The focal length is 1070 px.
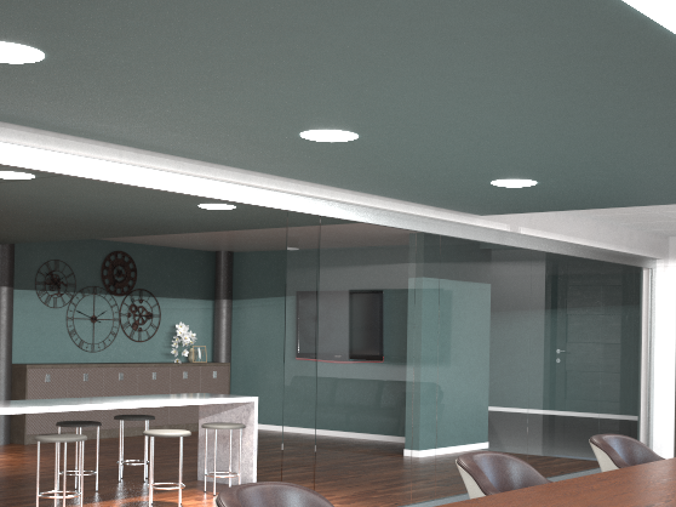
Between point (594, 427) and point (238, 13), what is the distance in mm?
6941

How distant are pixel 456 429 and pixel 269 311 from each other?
6.24 m

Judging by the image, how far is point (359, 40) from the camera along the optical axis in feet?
10.3

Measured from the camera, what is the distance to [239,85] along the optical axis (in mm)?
3748

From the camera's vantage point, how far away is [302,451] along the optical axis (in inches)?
240

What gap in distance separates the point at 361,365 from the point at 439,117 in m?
2.67

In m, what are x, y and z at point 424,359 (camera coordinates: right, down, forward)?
(0.58, 0.70, 7.08)

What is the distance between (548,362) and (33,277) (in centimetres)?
593

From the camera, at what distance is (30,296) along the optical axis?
457 inches

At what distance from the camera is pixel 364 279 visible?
6.59m

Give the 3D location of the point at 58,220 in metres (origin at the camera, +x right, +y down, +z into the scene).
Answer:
(-2.16, -0.25, 8.43)

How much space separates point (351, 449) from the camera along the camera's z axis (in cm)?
645

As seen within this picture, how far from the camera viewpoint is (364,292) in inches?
259

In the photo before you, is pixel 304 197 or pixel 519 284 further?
pixel 519 284

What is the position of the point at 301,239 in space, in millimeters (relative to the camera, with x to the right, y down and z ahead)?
(-210, -77, 6160)

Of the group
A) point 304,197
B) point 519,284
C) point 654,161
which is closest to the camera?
point 654,161

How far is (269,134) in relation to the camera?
4624 mm

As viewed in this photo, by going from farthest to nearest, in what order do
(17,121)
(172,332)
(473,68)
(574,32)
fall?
1. (172,332)
2. (17,121)
3. (473,68)
4. (574,32)

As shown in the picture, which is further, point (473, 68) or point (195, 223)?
point (195, 223)

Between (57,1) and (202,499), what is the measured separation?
5300 mm

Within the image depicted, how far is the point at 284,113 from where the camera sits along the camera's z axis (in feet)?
13.7

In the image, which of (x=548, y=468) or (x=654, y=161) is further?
(x=548, y=468)

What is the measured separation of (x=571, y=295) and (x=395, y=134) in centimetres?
462
